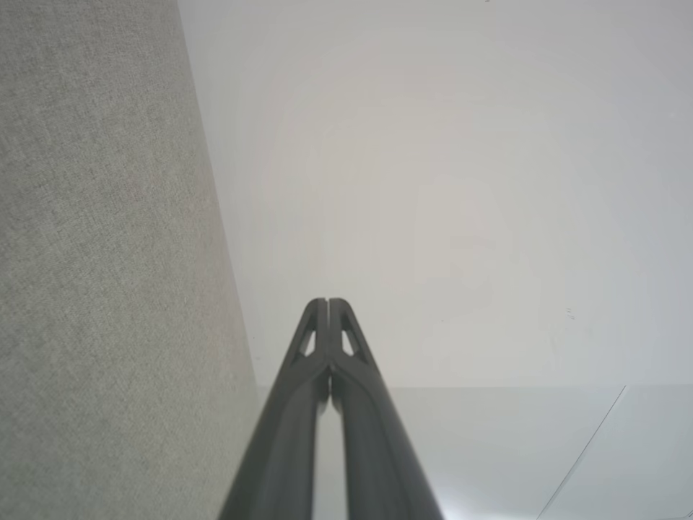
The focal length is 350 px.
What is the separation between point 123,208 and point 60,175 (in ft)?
0.161

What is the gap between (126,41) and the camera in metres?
0.225

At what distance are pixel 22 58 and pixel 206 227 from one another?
0.218 m

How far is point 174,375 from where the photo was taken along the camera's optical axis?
26.4cm

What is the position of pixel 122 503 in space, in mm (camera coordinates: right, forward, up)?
(-136, 197, -148)

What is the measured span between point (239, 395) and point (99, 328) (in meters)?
0.293

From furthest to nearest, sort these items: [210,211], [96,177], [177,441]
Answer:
1. [210,211]
2. [177,441]
3. [96,177]

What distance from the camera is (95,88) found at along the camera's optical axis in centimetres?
19.2

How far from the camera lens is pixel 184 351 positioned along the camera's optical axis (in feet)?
0.946

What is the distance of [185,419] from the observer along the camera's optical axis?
0.921 ft

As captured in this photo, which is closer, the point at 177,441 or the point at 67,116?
the point at 67,116

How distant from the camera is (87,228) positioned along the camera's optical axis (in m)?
0.179

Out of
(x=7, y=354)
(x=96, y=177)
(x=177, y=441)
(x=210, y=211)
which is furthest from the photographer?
(x=210, y=211)

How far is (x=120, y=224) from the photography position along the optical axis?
0.209 m

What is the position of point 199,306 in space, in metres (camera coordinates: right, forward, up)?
(-0.138, 0.327, -0.044)

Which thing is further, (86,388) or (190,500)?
(190,500)

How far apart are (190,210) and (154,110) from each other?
0.089 m

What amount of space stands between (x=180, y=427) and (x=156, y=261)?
0.134 metres

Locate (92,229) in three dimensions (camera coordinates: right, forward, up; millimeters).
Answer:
(-136, 182, 17)

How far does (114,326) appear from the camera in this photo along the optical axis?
0.197 meters

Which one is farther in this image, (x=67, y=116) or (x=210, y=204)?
(x=210, y=204)

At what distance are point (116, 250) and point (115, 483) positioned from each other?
0.454ft

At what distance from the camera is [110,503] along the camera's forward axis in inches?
7.36
